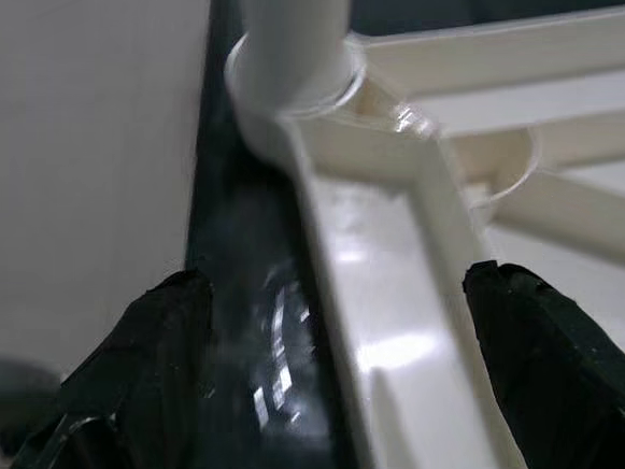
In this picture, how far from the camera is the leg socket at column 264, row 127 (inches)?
7.4 in
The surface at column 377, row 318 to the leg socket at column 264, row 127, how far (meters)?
0.094 m
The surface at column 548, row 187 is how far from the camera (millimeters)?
190 mm
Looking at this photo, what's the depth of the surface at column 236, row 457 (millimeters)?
153 mm
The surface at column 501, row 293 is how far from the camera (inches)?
3.4 in
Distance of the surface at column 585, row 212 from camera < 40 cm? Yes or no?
yes
